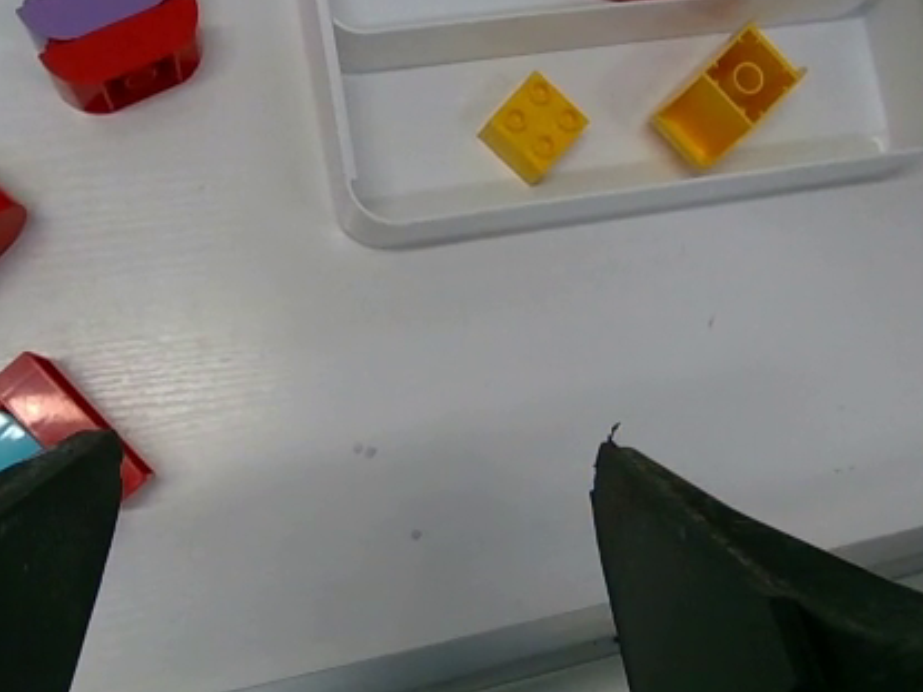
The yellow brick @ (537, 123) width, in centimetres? Around 4 cm, I'd say.
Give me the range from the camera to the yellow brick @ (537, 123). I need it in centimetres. About 36 cm.
